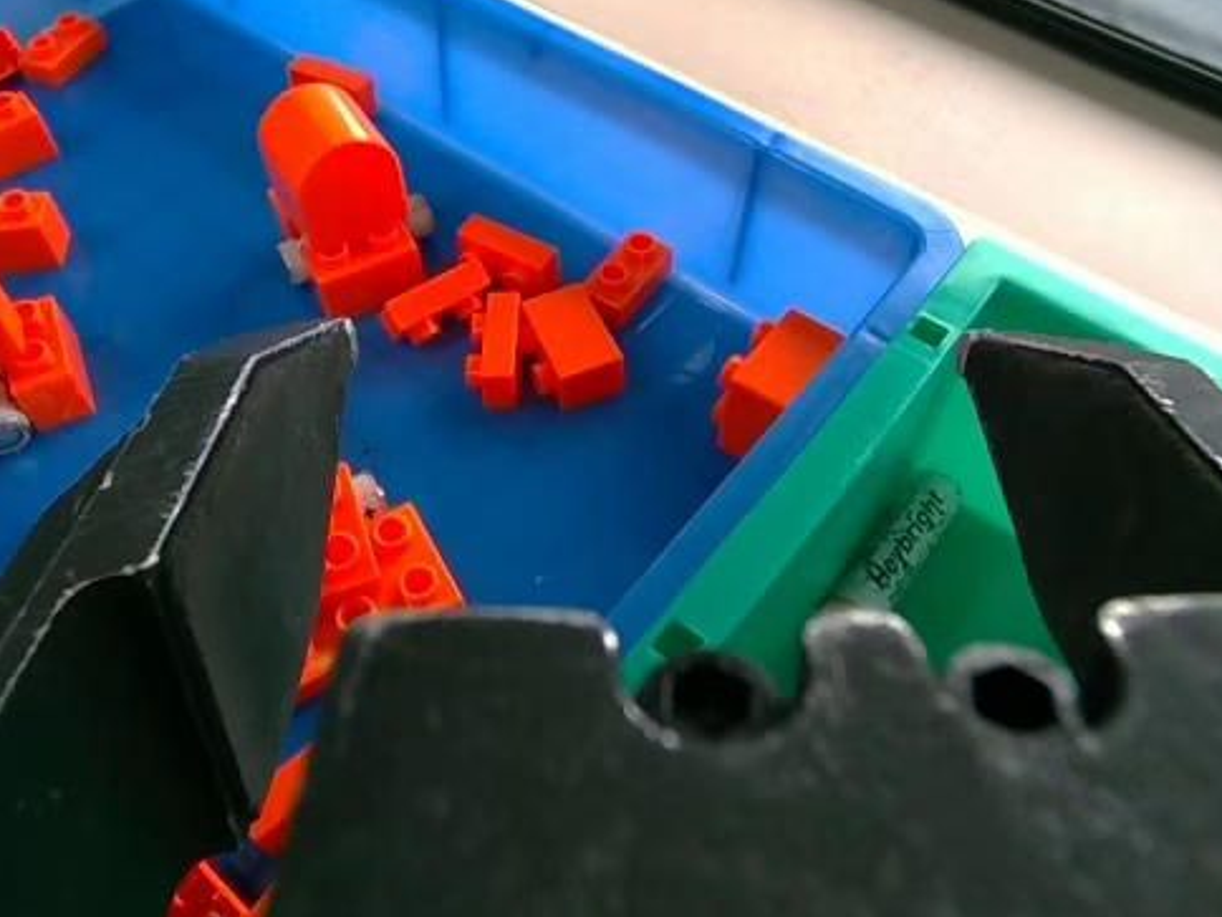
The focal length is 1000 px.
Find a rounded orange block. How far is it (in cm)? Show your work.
Pixel: (337, 175)
Edges: (298, 88), (364, 243)
Span in the image = sqrt((364 - 298)**2 + (243 - 88)**2) = 168 px
Physical span ~ 4.6 cm
Distance from the camera = focal length * physical span / span in the image = 1000 * 4.6 / 168 = 27.4 cm
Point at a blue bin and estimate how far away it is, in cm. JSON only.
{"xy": [521, 119], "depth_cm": 29.5}
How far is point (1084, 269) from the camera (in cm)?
29.5
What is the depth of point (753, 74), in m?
0.36
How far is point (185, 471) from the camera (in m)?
0.07
